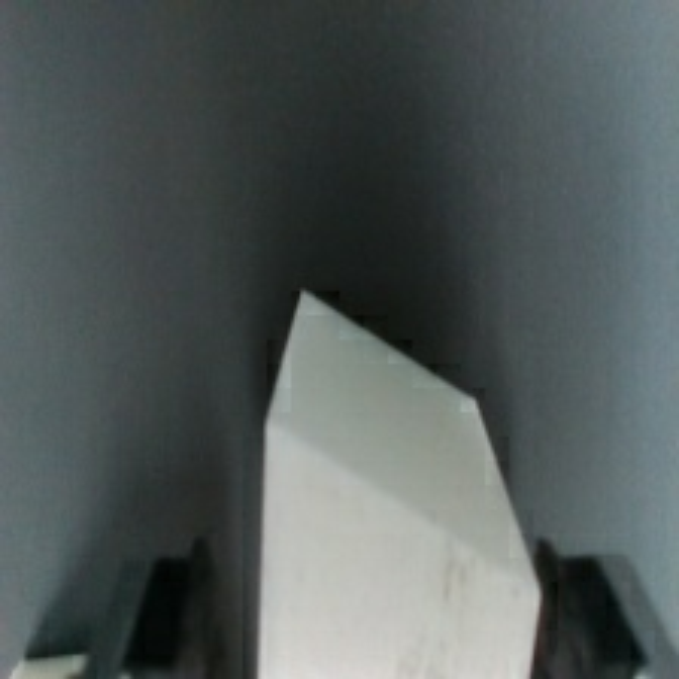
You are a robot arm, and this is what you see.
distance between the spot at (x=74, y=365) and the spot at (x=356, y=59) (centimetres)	7
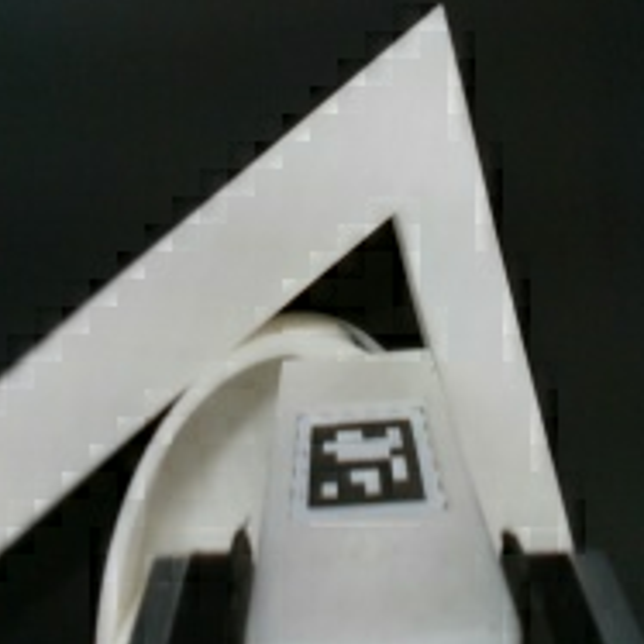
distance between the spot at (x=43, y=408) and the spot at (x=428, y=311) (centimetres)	9
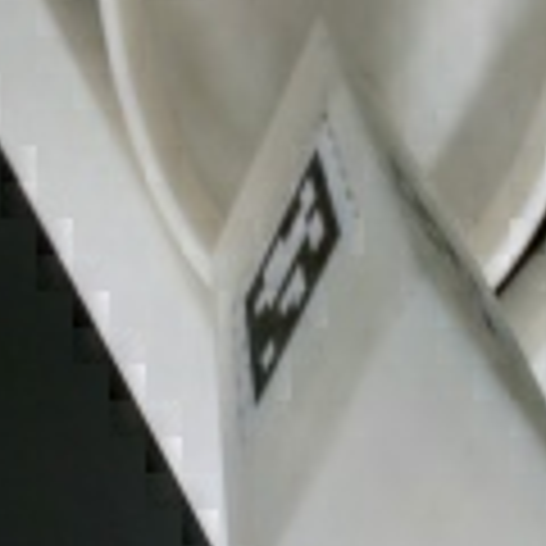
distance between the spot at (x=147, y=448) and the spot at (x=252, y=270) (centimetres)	8
